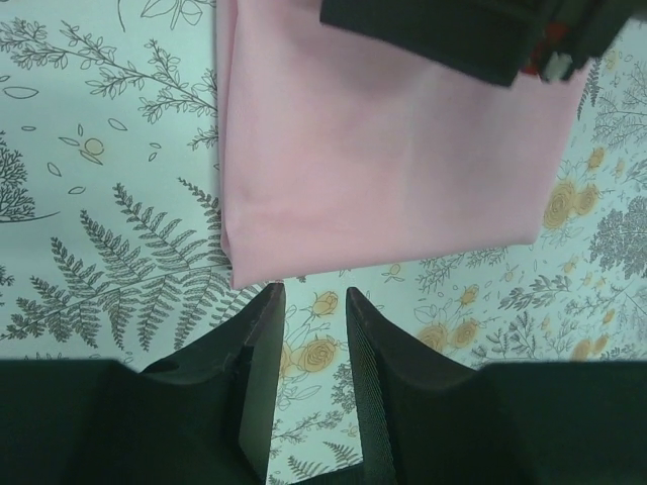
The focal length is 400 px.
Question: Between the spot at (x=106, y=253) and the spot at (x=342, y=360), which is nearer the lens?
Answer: the spot at (x=106, y=253)

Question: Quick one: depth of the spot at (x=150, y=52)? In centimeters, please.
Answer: approximately 17.3 centimeters

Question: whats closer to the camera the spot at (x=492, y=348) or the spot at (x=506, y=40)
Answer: the spot at (x=506, y=40)

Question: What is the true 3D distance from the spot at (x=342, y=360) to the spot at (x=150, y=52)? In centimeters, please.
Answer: approximately 22.4 centimeters

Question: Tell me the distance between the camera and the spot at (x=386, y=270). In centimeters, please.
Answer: approximately 28.1 centimeters

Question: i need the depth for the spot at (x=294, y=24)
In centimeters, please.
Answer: approximately 19.5 centimeters

